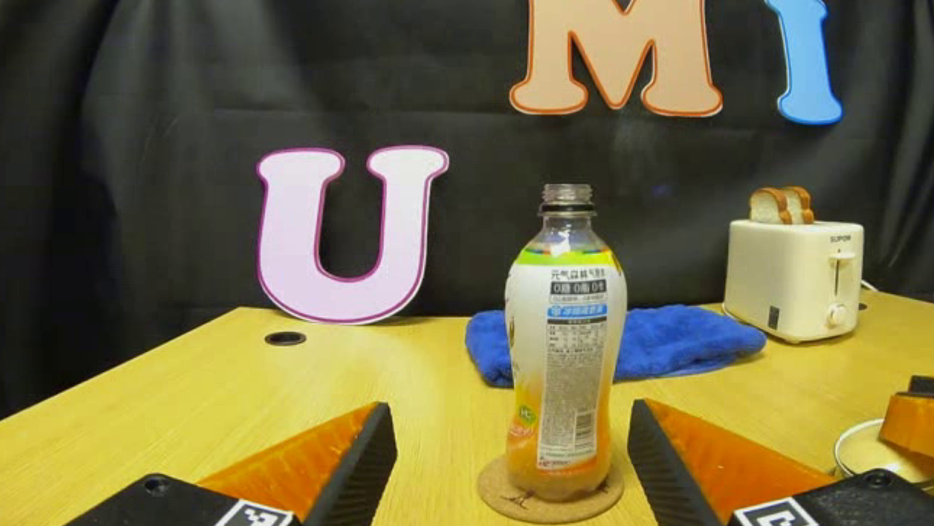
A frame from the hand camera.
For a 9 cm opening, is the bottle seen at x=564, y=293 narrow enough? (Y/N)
Y
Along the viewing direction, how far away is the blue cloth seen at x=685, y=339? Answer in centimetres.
43.8 cm.
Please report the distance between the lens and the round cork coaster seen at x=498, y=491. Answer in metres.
0.227 m or so.
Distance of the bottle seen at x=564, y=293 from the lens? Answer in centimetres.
Looks like 19.7 cm.
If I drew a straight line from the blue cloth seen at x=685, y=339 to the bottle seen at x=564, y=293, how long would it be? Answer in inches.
~12.2 in
